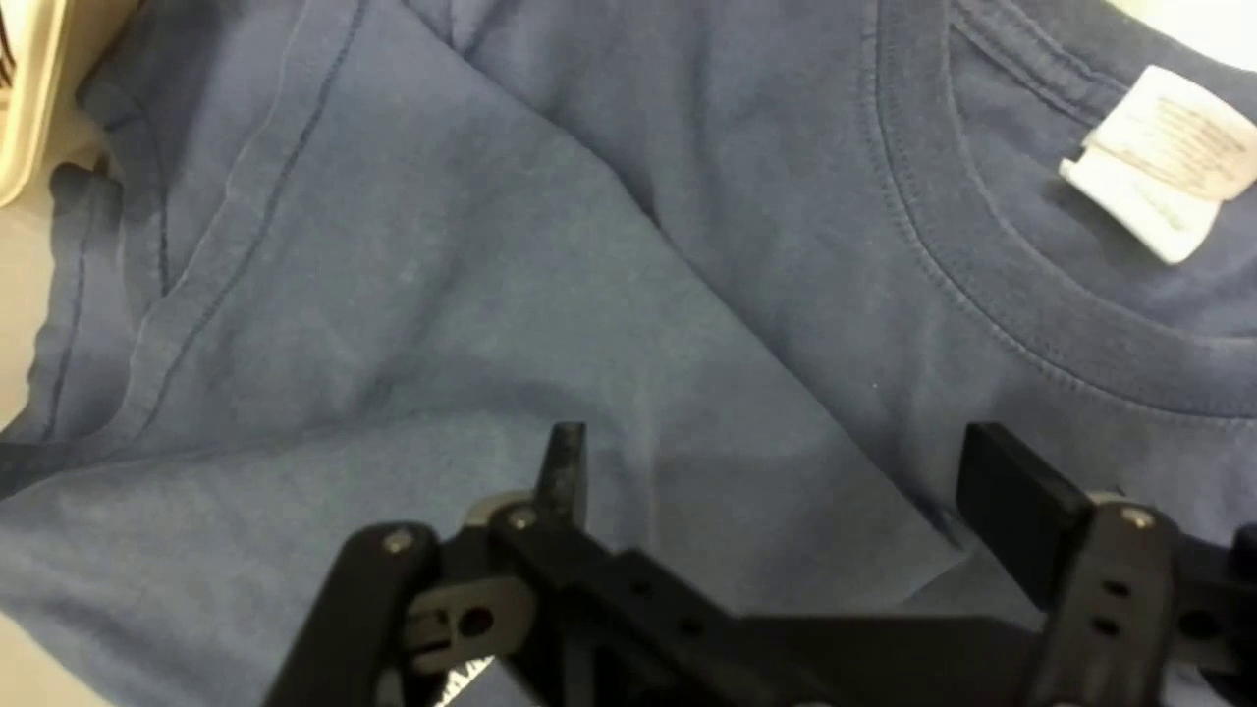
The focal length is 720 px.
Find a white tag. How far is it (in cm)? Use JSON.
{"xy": [1167, 163], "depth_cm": 16.7}
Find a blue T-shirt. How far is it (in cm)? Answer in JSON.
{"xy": [695, 224], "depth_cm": 20.2}
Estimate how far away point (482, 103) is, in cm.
21.0
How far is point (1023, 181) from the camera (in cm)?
17.5
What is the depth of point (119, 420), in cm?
27.2
